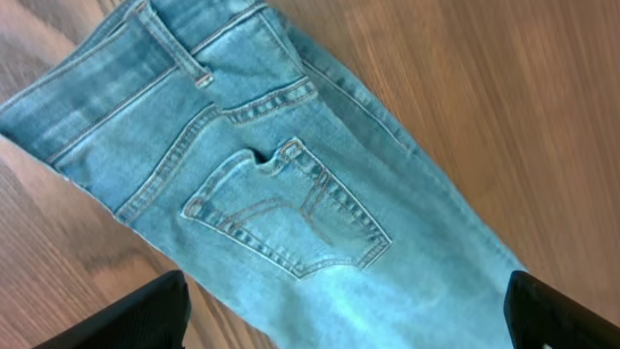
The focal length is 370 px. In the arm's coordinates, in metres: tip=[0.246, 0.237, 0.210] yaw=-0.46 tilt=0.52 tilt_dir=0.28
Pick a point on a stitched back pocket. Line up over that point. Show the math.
Stitched back pocket: at (277, 204)
Where the gripper would land: (243, 174)
Error right in the image ~ 0.026 m
Error up in the image ~ -0.025 m
Image right, in the arm's axes = (cos(yaw), sin(yaw)) = (cos(-0.46), sin(-0.46)) = (0.896, -0.444)
Image up, in the arm's axes = (-sin(yaw), cos(yaw)) = (0.444, 0.896)
Move = error right * image right + error up * image up = 0.026 * (0.896, -0.444) + (-0.025) * (0.444, 0.896) = (0.012, -0.034) m
Goal = tip + move = (0.246, 0.237) + (0.012, -0.034) = (0.258, 0.203) m
Distance to move = sqrt(0.012**2 + (-0.034)**2) = 0.036 m
Lined up before the move (within 0.02 m)? 0.036 >= 0.02, so no
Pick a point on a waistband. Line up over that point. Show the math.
Waistband: at (179, 26)
Where the gripper would land: (243, 174)
Error right in the image ~ -0.041 m
Error up in the image ~ 0.106 m
Image right, in the arm's axes = (cos(yaw), sin(yaw)) = (cos(-0.46), sin(-0.46)) = (0.896, -0.444)
Image up, in the arm's axes = (-sin(yaw), cos(yaw)) = (0.444, 0.896)
Move = error right * image right + error up * image up = -0.041 * (0.896, -0.444) + 0.106 * (0.444, 0.896) = (0.010, 0.113) m
Goal = tip + move = (0.246, 0.237) + (0.010, 0.113) = (0.256, 0.350) m
Distance to move = sqrt(0.010**2 + 0.113**2) = 0.113 m
Lined up before the move (within 0.02 m)? 0.113 >= 0.02, so no
